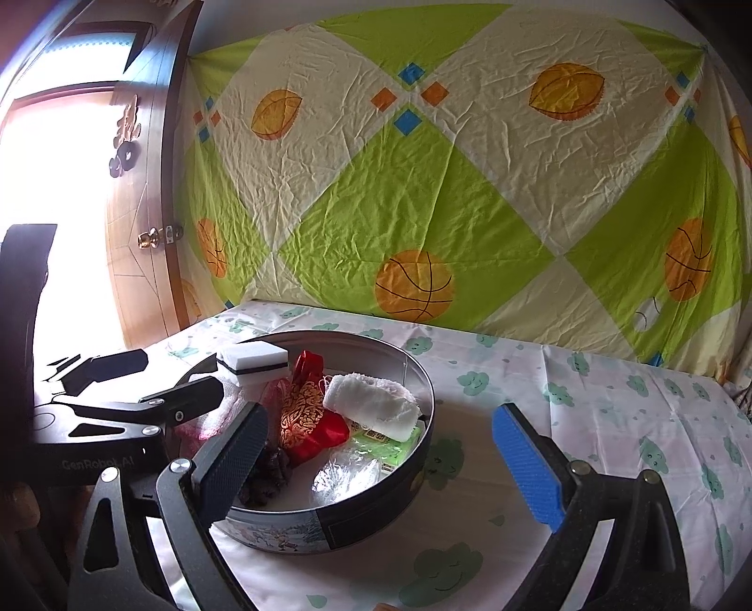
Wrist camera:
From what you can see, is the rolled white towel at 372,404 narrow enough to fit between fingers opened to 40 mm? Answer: no
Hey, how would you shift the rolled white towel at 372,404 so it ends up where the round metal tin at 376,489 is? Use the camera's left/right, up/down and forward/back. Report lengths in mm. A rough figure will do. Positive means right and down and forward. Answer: [+4, +38, -68]
